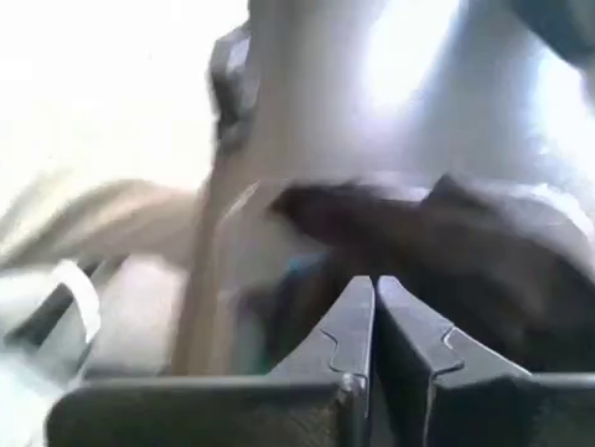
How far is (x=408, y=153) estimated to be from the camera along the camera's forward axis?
1.081ft

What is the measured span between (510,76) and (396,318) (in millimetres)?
388

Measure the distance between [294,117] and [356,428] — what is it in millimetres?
331

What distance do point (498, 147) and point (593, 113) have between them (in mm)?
112

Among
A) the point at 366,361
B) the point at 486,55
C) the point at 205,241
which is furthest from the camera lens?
the point at 486,55

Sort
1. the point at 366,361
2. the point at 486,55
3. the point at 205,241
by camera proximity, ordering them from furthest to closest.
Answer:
the point at 486,55, the point at 205,241, the point at 366,361

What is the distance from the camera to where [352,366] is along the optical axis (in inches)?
2.36

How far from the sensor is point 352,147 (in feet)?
1.092

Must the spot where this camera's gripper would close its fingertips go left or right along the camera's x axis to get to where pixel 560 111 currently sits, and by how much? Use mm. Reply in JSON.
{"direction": "right", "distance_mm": 224}

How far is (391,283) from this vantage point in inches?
3.81

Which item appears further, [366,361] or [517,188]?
[517,188]

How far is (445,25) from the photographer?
0.413m

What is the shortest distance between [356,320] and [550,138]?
35.0 centimetres

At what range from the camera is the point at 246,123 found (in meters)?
0.345

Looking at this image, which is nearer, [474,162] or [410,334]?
[410,334]

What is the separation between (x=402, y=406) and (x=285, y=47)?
0.379 m

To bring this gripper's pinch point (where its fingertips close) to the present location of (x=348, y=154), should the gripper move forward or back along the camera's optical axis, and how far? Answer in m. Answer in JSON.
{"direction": "forward", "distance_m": 0.222}

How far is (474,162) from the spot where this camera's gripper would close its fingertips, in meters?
0.261

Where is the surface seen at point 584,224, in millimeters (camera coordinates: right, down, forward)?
(225, 0, 295)

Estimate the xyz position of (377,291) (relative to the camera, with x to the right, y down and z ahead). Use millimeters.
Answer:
(19, 16, 93)

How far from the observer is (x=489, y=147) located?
332mm

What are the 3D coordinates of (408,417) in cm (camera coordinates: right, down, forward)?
(2.0, 3.5, 7.1)

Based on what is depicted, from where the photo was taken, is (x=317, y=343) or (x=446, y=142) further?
(x=446, y=142)

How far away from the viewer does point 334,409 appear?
0.035 metres

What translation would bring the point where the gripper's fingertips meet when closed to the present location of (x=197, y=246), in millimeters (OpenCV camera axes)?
(-91, -3, 189)

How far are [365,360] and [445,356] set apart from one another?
0.013 metres

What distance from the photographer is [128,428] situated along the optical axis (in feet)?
0.124
